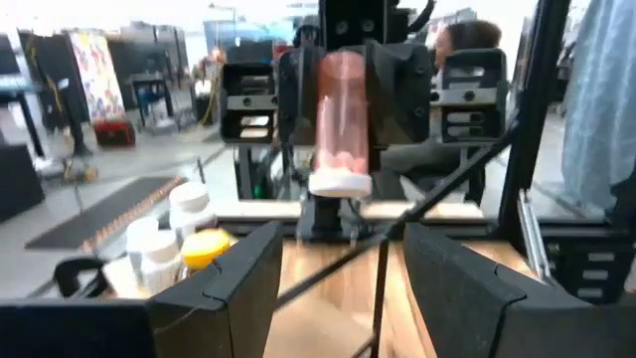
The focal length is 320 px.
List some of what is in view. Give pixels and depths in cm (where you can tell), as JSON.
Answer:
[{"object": "small translucent orange bottle", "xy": [342, 109], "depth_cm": 16.4}, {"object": "white cap", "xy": [341, 183]}]

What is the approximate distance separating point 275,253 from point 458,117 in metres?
0.182

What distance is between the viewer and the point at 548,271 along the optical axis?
0.540 m

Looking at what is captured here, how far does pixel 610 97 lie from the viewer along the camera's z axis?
2.410 metres

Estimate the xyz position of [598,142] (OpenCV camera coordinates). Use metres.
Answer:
(2.184, -0.303, 2.491)

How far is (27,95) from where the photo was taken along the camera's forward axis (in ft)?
11.028

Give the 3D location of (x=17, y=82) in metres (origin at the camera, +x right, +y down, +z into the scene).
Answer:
(-3.128, -1.025, 3.289)

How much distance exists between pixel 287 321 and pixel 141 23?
5675 mm

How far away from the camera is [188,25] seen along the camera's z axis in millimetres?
4854

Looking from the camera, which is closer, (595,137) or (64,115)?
(595,137)

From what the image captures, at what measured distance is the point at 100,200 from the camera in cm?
296.6

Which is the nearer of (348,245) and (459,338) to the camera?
(459,338)

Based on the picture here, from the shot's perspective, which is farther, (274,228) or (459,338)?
(274,228)

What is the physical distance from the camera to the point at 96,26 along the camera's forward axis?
15.135 ft

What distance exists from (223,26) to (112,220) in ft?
11.488

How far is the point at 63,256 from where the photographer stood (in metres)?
2.118

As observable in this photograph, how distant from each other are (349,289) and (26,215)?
131.98 inches

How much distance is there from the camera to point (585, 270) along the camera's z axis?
632mm
